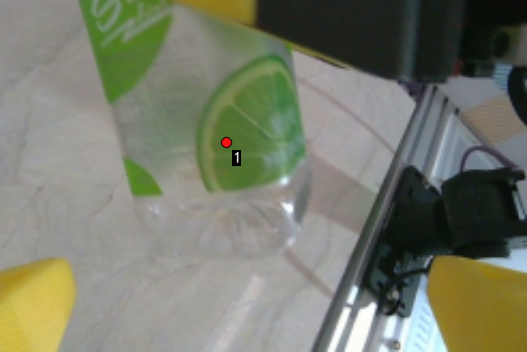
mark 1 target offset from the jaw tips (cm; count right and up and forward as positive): -0.7, 2.7, 2.5
